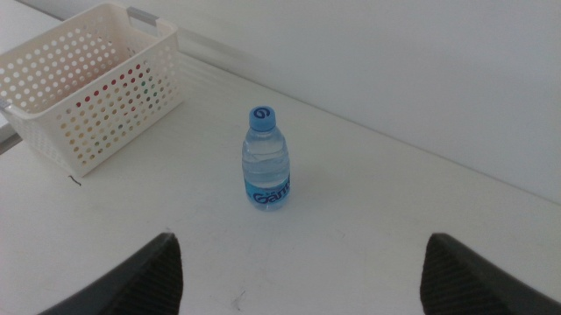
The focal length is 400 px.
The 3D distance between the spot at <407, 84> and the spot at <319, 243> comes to 268 mm.
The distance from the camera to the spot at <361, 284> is 503 mm.
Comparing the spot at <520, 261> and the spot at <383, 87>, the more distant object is the spot at <383, 87>.
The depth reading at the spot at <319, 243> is 545 mm.
